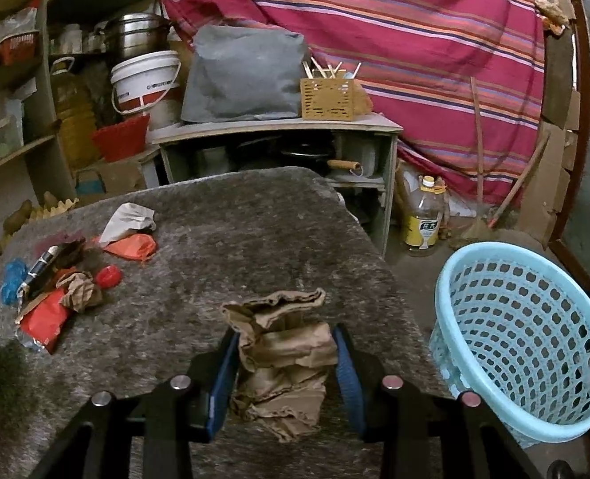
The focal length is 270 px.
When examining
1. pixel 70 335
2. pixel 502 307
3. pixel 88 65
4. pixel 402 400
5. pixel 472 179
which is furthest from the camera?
pixel 472 179

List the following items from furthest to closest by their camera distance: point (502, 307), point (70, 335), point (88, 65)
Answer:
point (88, 65), point (502, 307), point (70, 335)

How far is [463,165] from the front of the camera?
1.12m

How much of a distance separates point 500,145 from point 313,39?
3.385 feet

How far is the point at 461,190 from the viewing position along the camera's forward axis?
1.19 meters

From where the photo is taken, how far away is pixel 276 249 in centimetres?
29.8

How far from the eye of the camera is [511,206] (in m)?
1.19

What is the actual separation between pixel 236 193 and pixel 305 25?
0.90 m

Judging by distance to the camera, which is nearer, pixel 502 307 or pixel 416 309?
pixel 502 307

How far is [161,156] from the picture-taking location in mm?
826

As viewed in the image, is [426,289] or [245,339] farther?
[426,289]

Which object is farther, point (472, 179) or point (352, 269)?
point (472, 179)

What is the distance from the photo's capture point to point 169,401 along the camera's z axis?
6.0 centimetres

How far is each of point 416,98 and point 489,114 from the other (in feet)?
1.36

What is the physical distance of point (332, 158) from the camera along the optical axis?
2.823 ft

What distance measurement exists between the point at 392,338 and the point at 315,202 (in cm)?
24.0

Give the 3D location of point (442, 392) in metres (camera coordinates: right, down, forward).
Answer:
(0.104, 0.103, 0.146)

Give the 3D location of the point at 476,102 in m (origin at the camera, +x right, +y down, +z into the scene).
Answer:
(0.853, -0.660, 0.958)

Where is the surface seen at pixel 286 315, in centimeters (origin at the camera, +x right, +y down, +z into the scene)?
(-0.3, 3.0, 10.6)

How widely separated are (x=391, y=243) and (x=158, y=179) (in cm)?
96.8

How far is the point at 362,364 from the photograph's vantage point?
8.3 centimetres

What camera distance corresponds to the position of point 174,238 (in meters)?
0.33

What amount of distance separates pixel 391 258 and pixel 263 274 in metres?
0.93
